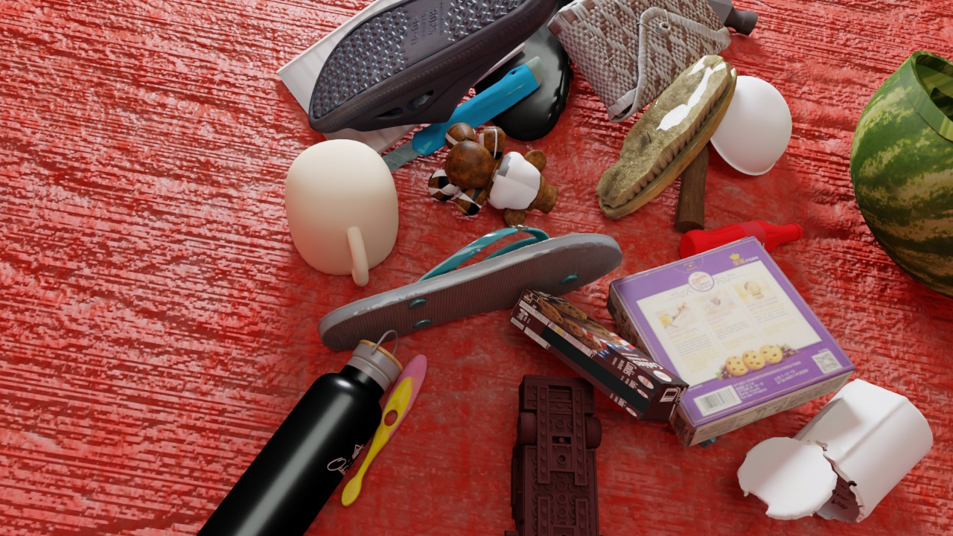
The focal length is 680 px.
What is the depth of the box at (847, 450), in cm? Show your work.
Opposite edges: (766, 514), (920, 412)
True size parallel to the image plane ≈ 14.6 cm
Apparent size = sqrt((920 - 766)^2 + (514 - 412)^2) = 185 px
Distance = focal length * true size / apparent size = 680 * 14.6 / 185 = 53.7 cm
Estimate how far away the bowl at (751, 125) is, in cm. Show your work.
Opposite edges: (773, 86), (736, 170)
True size parallel to the image plane ≈ 9.3 cm
Apparent size = sqrt((773 - 736)^2 + (170 - 86)^2) = 92 px
Distance = focal length * true size / apparent size = 680 * 9.3 / 92 = 68.7 cm
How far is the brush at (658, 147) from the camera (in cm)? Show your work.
Opposite edges: (730, 67), (603, 213)
True size parallel to the image plane ≈ 18.8 cm
Apparent size = sqrt((730 - 603)^2 + (213 - 67)^2) = 194 px
Distance = focal length * true size / apparent size = 680 * 18.8 / 194 = 65.9 cm
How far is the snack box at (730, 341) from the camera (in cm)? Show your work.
Opposite edges: (670, 424), (847, 354)
True size parallel to the image plane ≈ 15.9 cm
Apparent size = sqrt((847 - 670)^2 + (424 - 354)^2) = 190 px
Distance = focal length * true size / apparent size = 680 * 15.9 / 190 = 56.9 cm
